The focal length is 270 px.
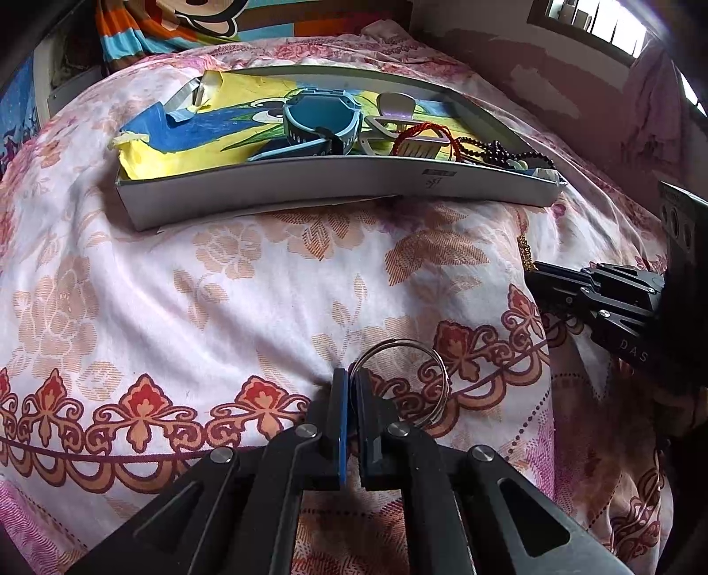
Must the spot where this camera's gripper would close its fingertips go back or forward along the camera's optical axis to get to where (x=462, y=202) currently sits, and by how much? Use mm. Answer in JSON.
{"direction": "forward", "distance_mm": 39}

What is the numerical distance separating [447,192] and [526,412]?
140mm

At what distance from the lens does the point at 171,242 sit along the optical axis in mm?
115

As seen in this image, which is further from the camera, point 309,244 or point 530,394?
point 309,244

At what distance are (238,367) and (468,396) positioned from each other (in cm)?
9.8

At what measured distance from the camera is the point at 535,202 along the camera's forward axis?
7.38 inches

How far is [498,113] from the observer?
1.639 ft

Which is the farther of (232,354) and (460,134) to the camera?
(460,134)

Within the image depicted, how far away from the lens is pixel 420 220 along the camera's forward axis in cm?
16.8

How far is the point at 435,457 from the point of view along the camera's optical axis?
0.065 metres

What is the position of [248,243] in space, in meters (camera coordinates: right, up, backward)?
(-0.052, 0.033, -0.129)

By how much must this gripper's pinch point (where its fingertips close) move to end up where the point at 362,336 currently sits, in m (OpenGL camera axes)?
(0.006, 0.022, 0.000)

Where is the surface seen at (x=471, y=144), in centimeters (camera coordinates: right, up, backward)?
(13.3, 17.9, -23.7)

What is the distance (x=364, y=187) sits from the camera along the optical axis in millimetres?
143

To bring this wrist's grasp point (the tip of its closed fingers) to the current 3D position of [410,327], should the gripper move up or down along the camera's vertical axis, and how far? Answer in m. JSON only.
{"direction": "up", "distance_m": 0.025}

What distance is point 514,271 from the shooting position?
0.137 m

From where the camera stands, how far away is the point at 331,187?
0.137 m

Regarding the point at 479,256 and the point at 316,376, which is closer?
the point at 316,376

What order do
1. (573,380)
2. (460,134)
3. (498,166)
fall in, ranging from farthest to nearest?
(460,134) → (498,166) → (573,380)

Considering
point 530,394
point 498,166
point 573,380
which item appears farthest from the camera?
point 498,166

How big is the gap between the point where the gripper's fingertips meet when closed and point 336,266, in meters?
0.060

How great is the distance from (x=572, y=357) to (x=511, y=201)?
128 mm

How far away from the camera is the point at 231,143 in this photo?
0.169 m

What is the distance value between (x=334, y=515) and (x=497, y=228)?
18.0 cm

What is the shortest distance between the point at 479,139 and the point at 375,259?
9.60 inches

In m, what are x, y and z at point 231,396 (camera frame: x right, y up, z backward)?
(-0.046, -0.034, -0.095)

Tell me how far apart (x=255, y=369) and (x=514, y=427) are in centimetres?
11.0
